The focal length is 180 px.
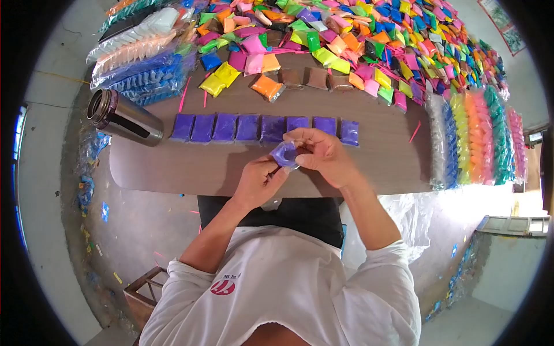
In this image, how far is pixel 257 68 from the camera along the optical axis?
0.38 meters

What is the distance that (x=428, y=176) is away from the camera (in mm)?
426

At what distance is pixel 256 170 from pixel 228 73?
0.875 feet

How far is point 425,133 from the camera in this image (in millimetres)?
447

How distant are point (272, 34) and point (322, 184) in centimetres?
45.1

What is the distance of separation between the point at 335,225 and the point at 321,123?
270 millimetres

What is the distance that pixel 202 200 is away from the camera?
0.48m

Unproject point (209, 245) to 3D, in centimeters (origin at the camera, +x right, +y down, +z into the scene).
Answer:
(-15.0, 15.0, 30.6)

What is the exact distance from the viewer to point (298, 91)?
404mm

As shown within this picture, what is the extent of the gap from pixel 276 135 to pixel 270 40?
0.967 feet

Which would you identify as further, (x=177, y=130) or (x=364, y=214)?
(x=177, y=130)

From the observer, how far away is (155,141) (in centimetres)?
35.4

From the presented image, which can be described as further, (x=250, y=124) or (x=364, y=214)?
(x=250, y=124)

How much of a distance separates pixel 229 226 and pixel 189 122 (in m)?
0.26

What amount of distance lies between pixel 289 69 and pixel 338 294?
1.601 feet

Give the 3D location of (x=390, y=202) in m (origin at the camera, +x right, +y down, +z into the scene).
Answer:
(0.370, 0.115, 0.543)

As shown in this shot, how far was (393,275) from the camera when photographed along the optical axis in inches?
8.84

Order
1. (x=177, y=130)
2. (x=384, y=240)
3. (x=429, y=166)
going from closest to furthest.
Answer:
(x=384, y=240)
(x=177, y=130)
(x=429, y=166)

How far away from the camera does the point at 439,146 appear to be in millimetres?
373

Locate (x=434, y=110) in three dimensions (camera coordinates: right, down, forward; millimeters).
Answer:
(458, -185, 374)

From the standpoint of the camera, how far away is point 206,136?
0.37m

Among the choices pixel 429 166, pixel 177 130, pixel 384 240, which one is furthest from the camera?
pixel 429 166

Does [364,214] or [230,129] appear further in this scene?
[230,129]
